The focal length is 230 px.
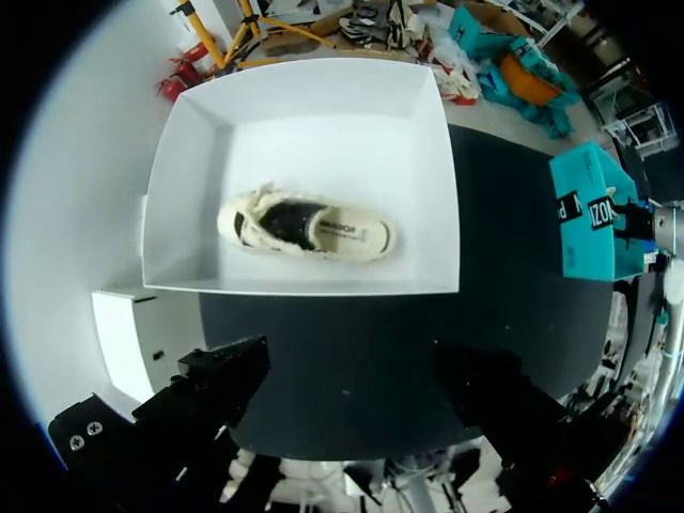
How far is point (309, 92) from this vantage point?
0.275m

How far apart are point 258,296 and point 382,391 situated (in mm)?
267

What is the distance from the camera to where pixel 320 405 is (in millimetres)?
347

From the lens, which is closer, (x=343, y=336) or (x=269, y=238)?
(x=269, y=238)

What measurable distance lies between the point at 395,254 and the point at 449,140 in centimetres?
18.8

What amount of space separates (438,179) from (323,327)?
0.270m

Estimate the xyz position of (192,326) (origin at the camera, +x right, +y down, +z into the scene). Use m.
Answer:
(-0.869, 0.336, 0.976)

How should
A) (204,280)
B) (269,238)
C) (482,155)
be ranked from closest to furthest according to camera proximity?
(269,238)
(204,280)
(482,155)

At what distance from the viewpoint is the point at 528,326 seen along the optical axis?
356mm

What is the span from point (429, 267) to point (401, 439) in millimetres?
362

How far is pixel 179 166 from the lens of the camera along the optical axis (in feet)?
0.829

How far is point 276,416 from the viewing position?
0.346 meters

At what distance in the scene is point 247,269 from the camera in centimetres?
33.8

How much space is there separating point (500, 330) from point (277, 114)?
578 millimetres

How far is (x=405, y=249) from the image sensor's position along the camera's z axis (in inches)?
13.49

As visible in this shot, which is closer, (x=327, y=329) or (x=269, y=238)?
(x=269, y=238)

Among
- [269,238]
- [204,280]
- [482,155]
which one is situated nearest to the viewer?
[269,238]

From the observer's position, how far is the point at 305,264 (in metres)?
0.339

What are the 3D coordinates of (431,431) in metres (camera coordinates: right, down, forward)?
(0.164, 0.346, 0.355)

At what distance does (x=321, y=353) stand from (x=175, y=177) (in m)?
0.369

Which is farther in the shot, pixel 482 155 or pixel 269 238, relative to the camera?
pixel 482 155

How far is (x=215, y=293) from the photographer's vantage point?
33.8 cm

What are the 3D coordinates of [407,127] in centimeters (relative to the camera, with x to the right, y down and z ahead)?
(9.8, -24.3, 33.8)
